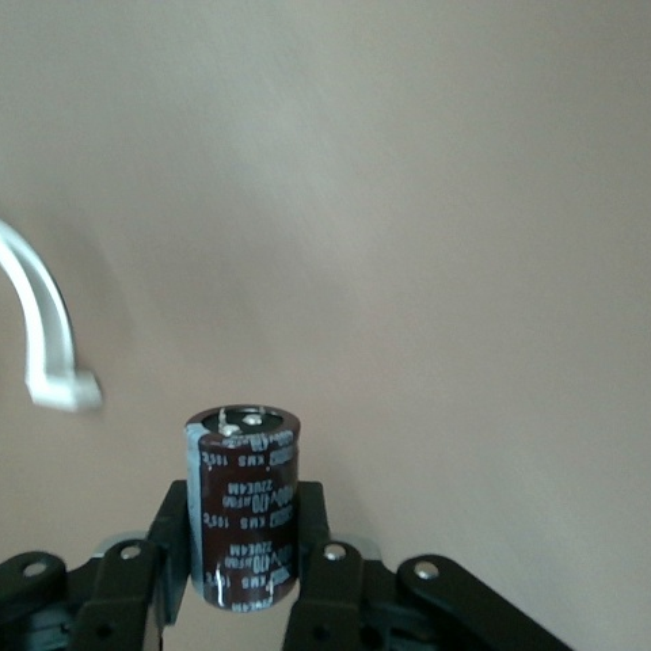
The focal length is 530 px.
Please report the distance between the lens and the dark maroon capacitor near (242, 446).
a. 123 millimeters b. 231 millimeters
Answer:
a
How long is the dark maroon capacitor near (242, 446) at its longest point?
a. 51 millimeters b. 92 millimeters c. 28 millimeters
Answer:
a
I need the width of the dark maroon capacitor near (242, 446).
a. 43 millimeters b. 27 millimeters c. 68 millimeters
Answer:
b
